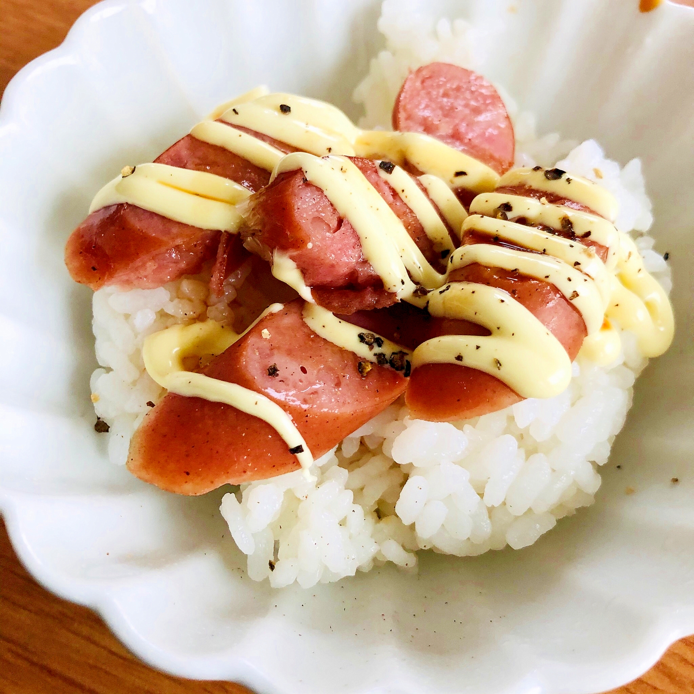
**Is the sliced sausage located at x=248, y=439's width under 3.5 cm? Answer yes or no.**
Yes.

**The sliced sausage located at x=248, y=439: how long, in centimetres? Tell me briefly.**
It's 4.3 cm long.

